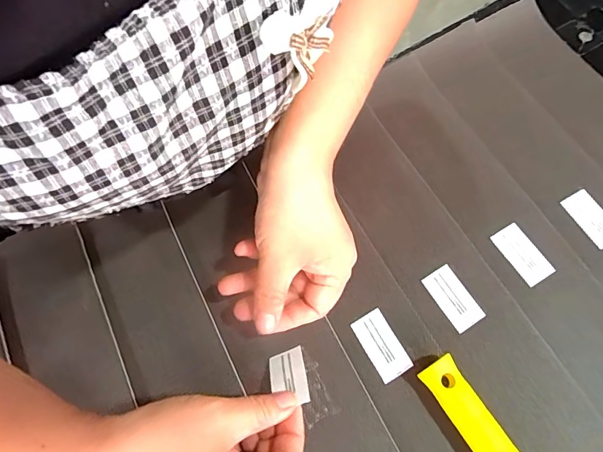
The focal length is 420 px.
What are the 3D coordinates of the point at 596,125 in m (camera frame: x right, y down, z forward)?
(0.281, -0.096, 0.375)

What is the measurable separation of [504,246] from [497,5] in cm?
29.7

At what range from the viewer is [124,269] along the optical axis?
360 mm

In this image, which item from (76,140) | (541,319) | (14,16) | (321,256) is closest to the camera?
(14,16)

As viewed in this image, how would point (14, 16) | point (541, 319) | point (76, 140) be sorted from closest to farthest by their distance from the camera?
point (14, 16)
point (76, 140)
point (541, 319)

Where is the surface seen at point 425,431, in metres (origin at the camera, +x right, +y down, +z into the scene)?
(0.088, 0.146, 0.289)

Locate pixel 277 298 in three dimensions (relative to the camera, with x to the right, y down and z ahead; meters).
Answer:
(-0.016, 0.049, 0.285)

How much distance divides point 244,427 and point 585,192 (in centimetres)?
33.2

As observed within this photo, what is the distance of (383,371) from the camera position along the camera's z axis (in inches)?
12.11

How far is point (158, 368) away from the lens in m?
0.324

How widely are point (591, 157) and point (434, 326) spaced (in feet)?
0.709

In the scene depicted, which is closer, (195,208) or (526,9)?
(195,208)

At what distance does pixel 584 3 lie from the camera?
434 mm

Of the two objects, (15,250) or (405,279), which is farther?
(15,250)

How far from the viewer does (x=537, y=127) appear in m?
0.383

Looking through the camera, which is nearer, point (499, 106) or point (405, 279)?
point (405, 279)

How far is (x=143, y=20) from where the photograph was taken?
0.161 meters

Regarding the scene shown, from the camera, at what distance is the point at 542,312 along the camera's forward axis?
313mm

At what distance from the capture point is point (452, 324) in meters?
0.317

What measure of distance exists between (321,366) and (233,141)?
17.8 cm

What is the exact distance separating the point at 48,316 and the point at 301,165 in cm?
24.4

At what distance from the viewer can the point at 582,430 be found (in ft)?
0.930

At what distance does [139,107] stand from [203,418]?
16.2 cm
